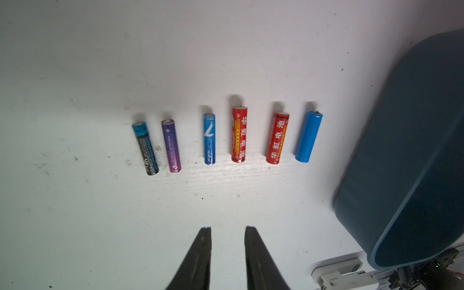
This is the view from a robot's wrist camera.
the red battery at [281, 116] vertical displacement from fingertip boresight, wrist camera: 43 mm up.
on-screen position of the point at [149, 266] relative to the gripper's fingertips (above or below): Below.
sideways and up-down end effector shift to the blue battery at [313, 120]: 78 mm to the right, then 37 mm up.
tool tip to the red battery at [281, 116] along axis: 76 mm.
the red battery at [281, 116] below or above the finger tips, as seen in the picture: Above.
